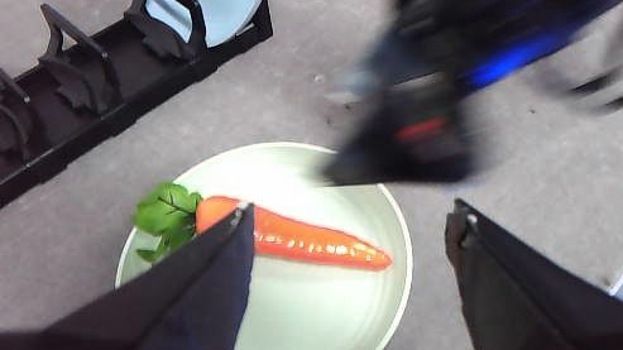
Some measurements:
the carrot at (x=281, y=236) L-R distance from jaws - left: 2 inches
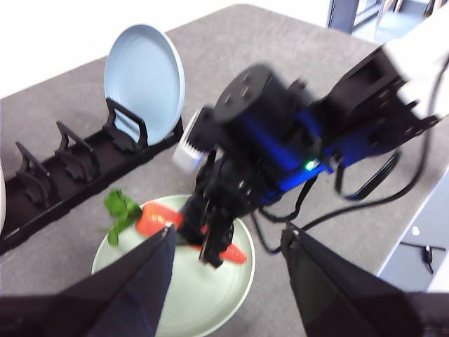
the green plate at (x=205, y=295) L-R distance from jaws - left: 1 inch
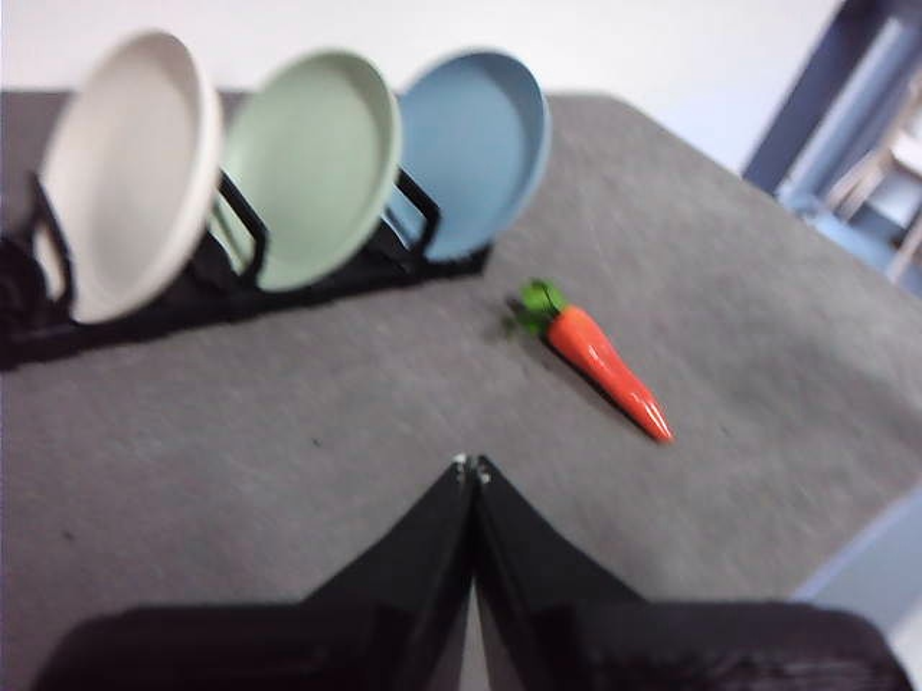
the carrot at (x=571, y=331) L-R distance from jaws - right: 3 inches
